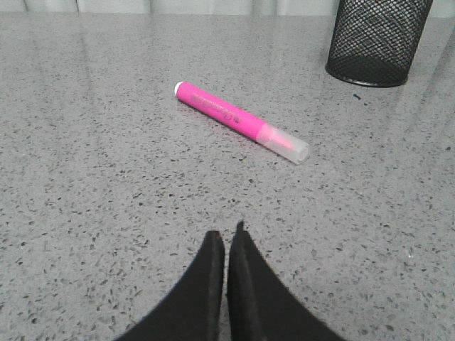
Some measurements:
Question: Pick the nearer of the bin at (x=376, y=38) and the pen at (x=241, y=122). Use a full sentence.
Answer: Between the bin at (x=376, y=38) and the pen at (x=241, y=122), the lens is nearest to the pen.

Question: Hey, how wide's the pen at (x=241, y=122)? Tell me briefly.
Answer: The pen at (x=241, y=122) has a width of 1.6 cm.

